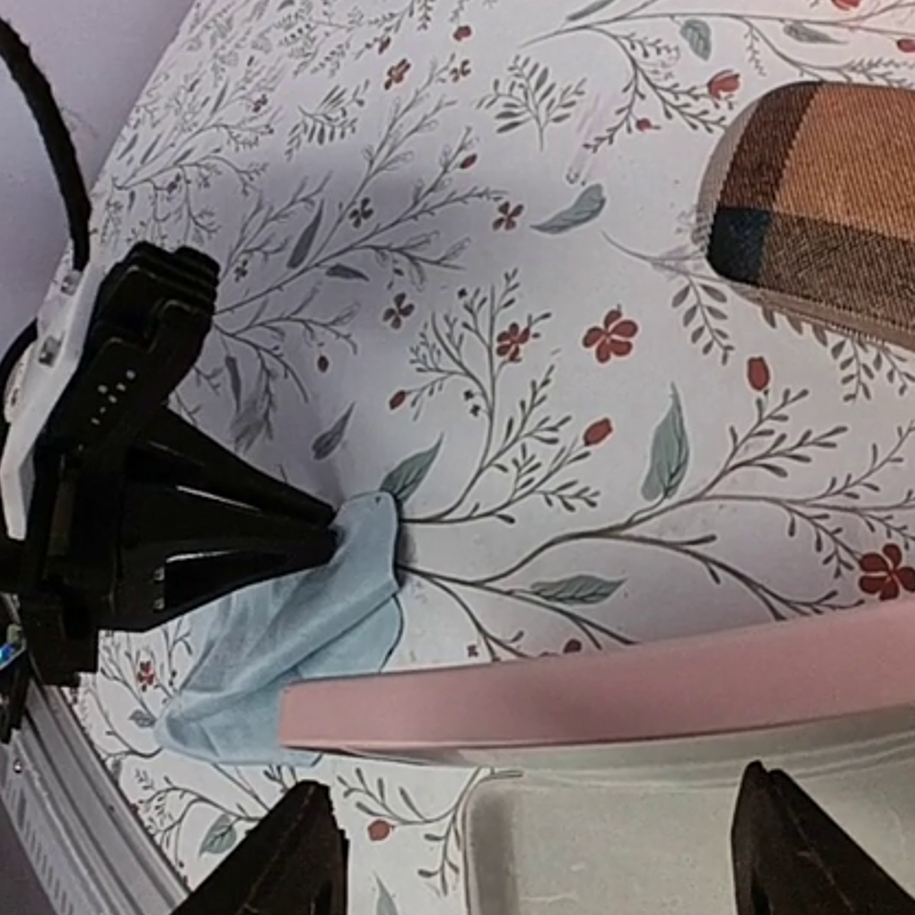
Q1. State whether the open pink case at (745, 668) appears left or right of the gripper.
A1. right

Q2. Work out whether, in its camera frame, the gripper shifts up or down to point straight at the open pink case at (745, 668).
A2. up

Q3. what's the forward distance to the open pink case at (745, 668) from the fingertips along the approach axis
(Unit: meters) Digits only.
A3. 0.009

